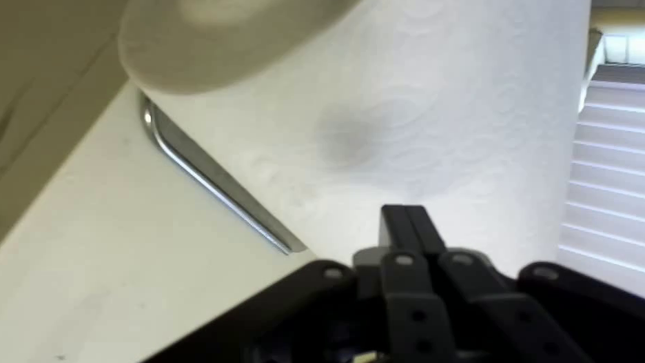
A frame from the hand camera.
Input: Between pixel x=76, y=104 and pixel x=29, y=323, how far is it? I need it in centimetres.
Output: 10.8 cm
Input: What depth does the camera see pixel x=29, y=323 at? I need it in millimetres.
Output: 231 mm
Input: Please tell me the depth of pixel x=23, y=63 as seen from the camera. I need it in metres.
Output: 0.325 m
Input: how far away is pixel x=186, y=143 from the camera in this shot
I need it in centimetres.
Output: 26.9 cm
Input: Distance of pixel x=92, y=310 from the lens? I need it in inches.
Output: 10.0 in
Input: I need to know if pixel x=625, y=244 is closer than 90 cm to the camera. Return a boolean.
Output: True
